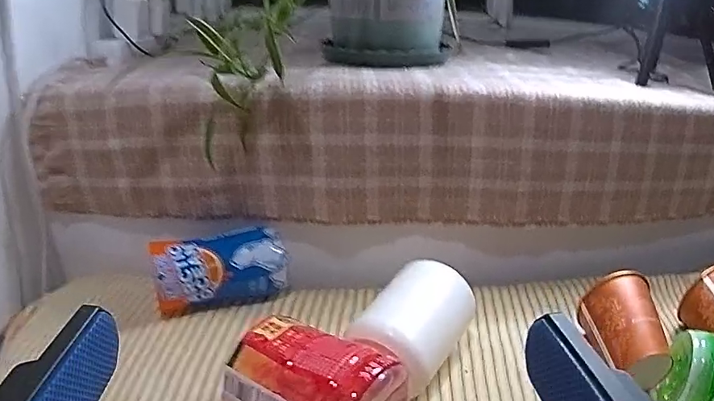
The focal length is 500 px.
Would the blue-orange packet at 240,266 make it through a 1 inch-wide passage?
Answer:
no
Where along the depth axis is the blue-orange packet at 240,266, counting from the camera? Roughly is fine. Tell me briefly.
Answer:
The estimated depth of the blue-orange packet at 240,266 from the camera is 42 centimetres.
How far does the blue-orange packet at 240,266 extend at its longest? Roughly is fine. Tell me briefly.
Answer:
Taking its longest dimension, the blue-orange packet at 240,266 measures about 12 centimetres.
